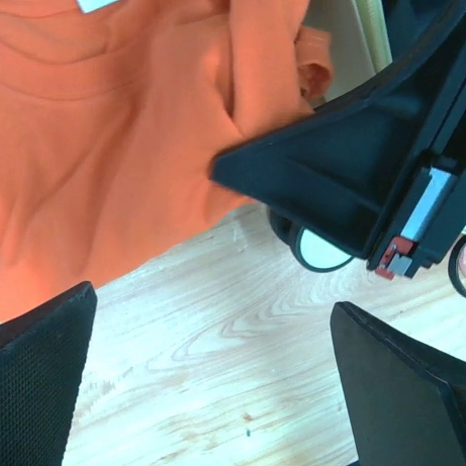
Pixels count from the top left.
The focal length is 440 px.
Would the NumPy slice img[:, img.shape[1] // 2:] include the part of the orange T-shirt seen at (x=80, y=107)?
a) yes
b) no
b

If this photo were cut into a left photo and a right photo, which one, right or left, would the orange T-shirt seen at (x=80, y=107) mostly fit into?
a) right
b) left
b

